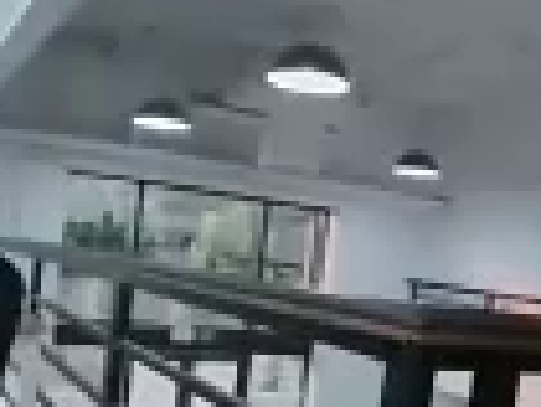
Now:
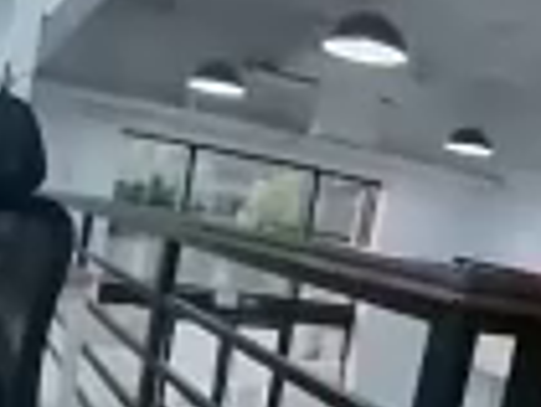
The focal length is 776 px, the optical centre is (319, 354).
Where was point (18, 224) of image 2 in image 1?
out of view
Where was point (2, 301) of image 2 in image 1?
out of view
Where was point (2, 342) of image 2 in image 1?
out of view
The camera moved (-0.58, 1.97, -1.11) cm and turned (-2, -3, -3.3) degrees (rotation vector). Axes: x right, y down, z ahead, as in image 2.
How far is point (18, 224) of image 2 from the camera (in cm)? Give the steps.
Match in image 1: out of view, so can't triangulate
Depth ≈ 126.8 cm
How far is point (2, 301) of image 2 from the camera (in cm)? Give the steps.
Match in image 1: out of view, so can't triangulate
Depth ≈ 126.8 cm
